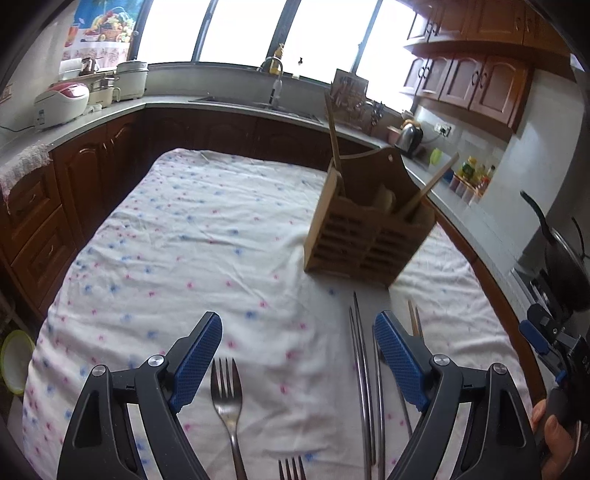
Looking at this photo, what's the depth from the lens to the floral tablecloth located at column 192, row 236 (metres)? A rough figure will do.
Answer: Depth: 0.29 m.
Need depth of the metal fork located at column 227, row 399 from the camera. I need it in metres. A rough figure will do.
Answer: About 0.16 m from the camera.
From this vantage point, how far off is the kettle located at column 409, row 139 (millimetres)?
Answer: Somewhere near 1187 mm.
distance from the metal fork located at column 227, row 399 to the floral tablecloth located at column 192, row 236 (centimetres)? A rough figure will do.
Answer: Around 22 cm.
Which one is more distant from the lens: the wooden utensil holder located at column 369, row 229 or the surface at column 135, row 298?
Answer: The wooden utensil holder located at column 369, row 229 is deeper.
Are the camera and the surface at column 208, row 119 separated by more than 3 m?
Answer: no
